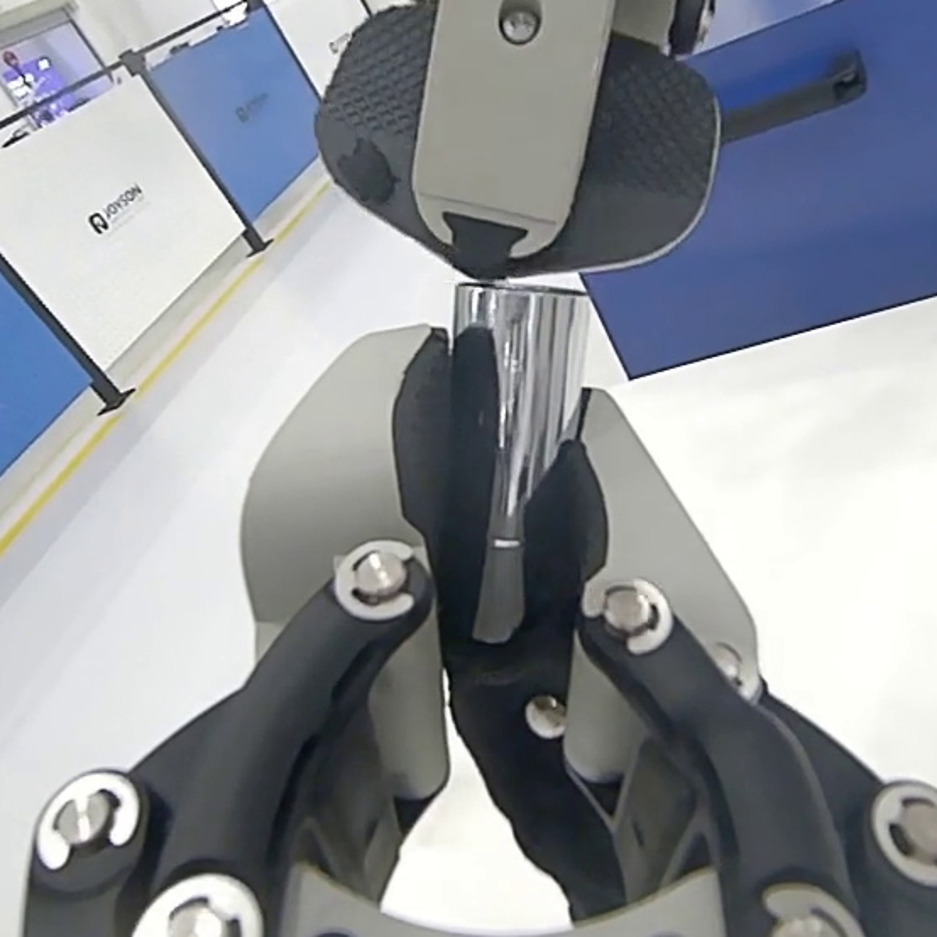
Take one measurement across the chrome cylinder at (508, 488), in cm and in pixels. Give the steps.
Actual size ≈ 5.0 cm
Edges: (499, 641), (522, 286)
Apparent size = √((522 − 499)² + (641 − 286)²) = 356 px
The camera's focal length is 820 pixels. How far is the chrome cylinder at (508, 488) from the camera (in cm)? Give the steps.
Depth = focal length × actual size / apparent size = 820 × 5.0 / 356 = 11.5 cm
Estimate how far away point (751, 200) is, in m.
0.646
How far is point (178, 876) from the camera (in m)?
0.062
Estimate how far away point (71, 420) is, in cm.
333.0
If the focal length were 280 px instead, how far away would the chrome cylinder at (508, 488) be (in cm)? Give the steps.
Depth = focal length × actual size / apparent size = 280 × 5.0 / 356 = 3.9 cm
